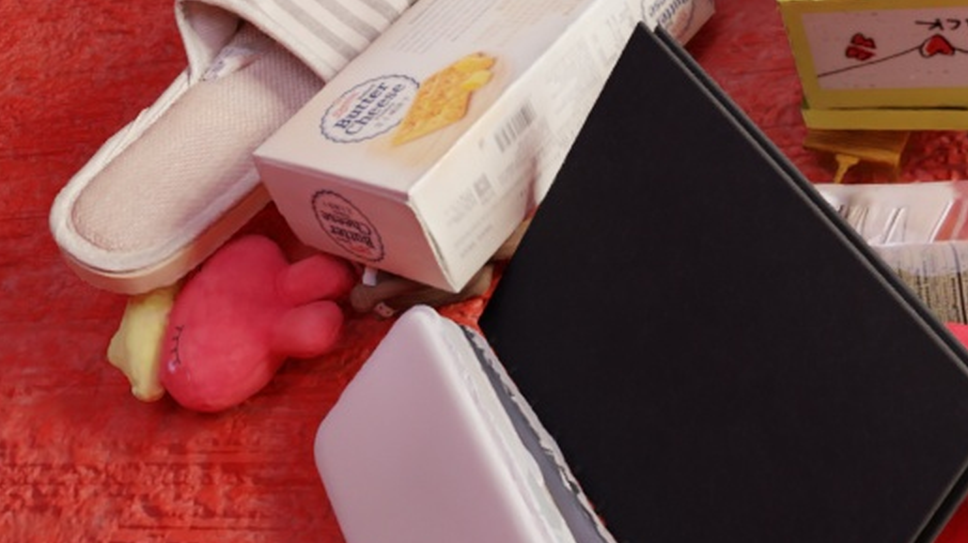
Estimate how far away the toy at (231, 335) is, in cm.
80.6
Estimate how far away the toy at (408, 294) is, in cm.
77.8
